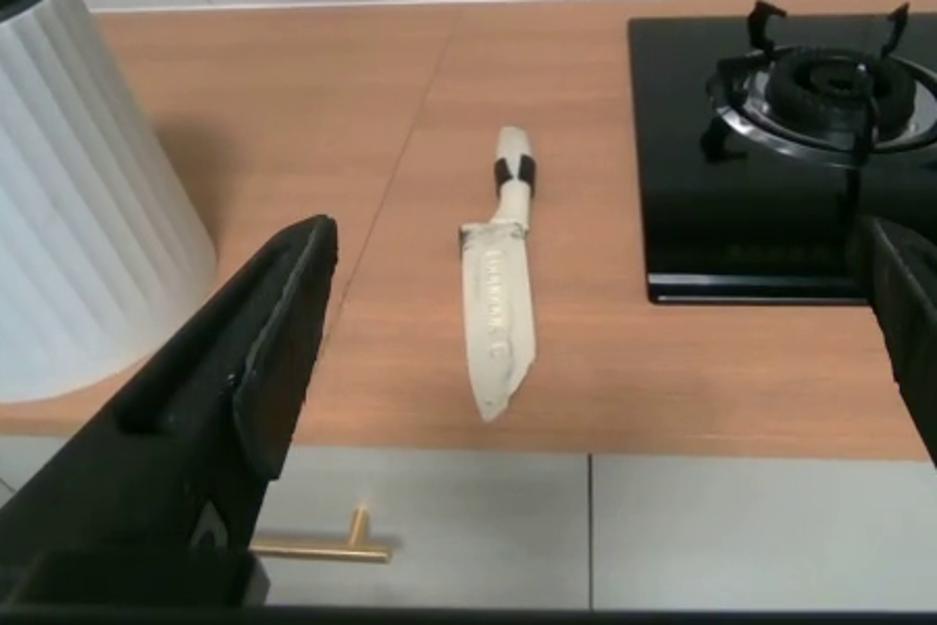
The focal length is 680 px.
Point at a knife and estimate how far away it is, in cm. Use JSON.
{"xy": [500, 292], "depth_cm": 40.9}
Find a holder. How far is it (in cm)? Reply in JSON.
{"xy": [19, 167], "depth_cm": 31.0}
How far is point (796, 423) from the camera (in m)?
0.358
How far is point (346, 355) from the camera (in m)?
0.394
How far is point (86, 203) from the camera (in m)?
0.343
